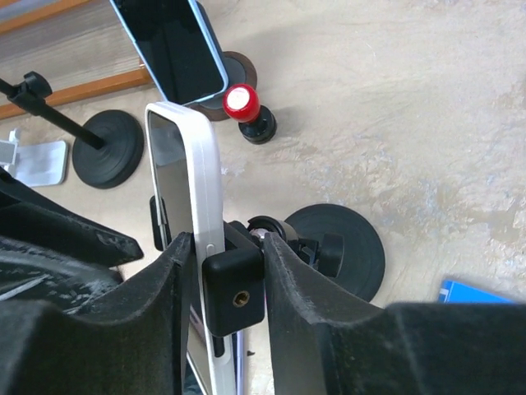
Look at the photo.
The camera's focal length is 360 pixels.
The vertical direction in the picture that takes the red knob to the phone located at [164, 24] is up.
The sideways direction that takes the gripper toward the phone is left.
